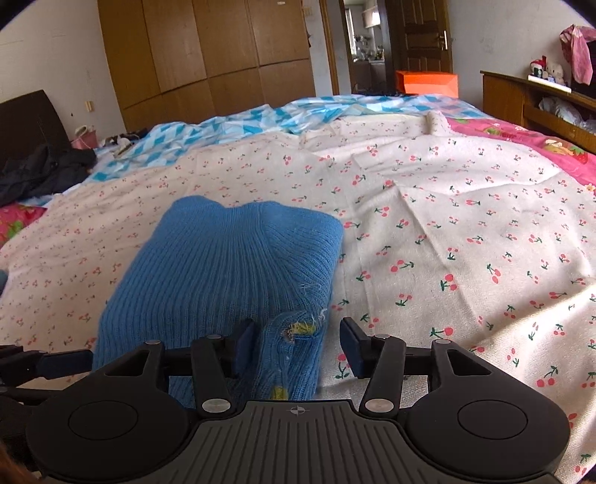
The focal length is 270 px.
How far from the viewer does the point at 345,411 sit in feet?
0.182

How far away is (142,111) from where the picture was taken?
1.874m

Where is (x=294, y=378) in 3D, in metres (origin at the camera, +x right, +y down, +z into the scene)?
(-0.002, 0.062, 0.131)

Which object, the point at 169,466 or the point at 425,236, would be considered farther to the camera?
the point at 425,236

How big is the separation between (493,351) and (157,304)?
21.3cm

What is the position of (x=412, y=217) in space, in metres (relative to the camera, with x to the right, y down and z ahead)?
(0.104, -0.036, 0.240)

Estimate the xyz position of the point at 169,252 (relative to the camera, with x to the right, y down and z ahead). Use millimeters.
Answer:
(-111, -3, 221)

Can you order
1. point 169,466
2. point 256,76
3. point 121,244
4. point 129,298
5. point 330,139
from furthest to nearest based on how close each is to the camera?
1. point 256,76
2. point 330,139
3. point 121,244
4. point 129,298
5. point 169,466

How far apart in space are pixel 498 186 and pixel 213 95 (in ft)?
7.357

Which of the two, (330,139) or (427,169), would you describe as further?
(330,139)

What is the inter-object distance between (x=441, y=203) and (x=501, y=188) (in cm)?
11.4

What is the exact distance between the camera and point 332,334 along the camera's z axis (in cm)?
18.0

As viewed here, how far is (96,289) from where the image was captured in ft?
0.832

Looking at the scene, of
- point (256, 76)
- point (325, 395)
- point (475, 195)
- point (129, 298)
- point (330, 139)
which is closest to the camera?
point (325, 395)

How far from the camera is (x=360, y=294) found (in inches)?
8.10

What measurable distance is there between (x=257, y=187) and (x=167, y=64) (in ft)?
7.149

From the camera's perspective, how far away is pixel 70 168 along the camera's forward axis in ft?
2.284

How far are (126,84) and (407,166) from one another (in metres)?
2.478

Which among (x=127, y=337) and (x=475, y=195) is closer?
(x=127, y=337)

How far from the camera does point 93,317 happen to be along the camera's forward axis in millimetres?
218

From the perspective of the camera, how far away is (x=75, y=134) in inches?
43.37

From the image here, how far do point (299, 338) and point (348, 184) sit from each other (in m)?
0.232

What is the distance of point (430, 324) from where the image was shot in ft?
0.536
